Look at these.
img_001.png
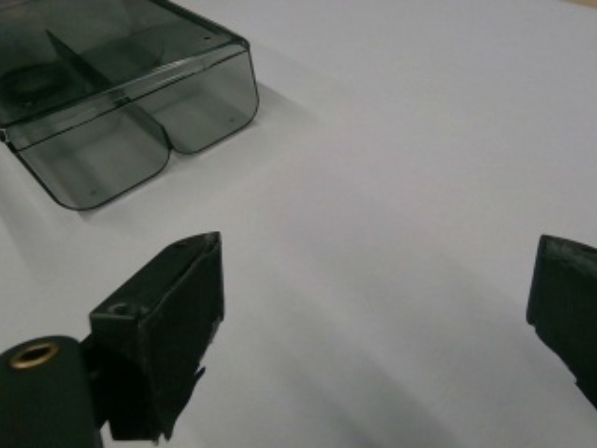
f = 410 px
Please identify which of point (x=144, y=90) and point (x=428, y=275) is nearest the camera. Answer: point (x=428, y=275)
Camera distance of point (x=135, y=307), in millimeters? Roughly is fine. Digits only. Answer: 66
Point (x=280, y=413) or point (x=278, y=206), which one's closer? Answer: point (x=280, y=413)
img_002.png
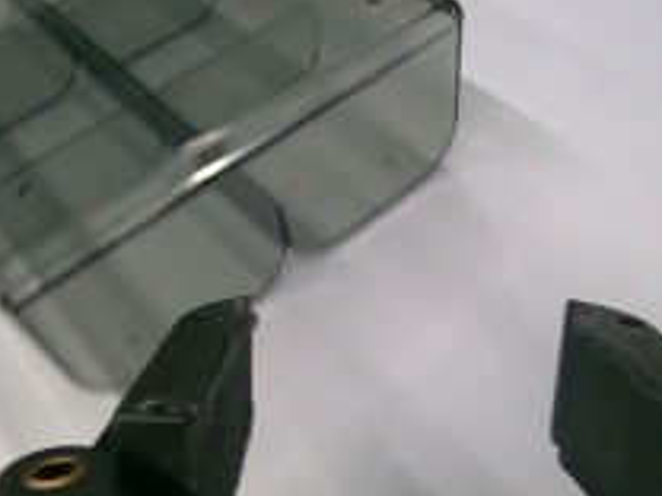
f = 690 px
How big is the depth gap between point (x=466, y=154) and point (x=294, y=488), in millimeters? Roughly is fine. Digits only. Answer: 60
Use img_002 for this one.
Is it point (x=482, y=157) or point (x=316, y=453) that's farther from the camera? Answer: point (x=482, y=157)
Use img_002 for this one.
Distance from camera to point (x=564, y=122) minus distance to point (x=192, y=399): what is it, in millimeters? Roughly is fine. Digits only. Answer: 140
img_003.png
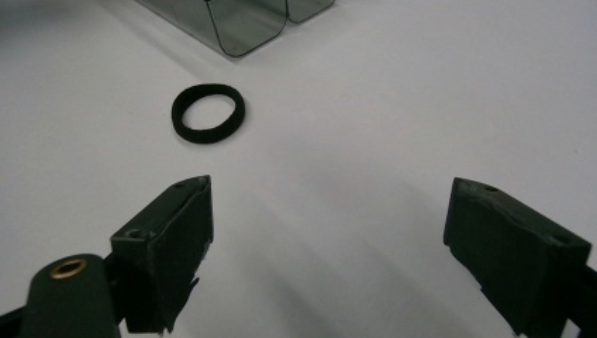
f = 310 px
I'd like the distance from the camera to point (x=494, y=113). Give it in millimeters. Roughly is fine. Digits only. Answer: 169
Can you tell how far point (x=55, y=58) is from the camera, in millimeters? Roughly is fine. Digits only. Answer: 244
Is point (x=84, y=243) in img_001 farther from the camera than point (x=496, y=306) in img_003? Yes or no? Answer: Yes.
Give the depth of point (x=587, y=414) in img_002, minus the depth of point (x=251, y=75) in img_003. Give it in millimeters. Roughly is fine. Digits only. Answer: -119
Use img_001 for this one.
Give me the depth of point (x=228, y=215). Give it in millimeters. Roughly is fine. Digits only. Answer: 202
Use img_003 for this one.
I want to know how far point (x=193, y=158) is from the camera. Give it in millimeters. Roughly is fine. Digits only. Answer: 166
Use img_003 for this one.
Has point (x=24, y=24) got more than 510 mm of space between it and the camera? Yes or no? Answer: No.
